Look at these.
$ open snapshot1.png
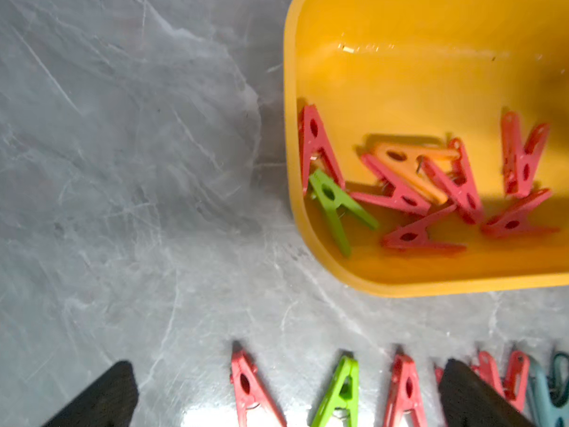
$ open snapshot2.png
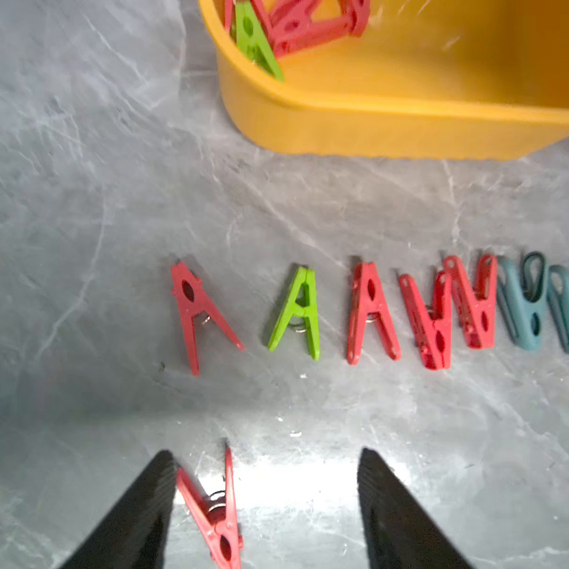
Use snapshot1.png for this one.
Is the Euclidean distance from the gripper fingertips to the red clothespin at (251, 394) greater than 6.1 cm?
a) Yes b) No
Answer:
a) Yes
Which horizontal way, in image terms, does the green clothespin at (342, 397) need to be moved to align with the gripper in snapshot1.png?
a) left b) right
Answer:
a) left
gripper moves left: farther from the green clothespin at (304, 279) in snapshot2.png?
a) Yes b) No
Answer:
a) Yes
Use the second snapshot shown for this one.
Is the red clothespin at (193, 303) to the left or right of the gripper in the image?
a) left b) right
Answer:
a) left
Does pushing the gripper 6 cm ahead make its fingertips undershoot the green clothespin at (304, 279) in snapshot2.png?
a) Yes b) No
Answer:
a) Yes
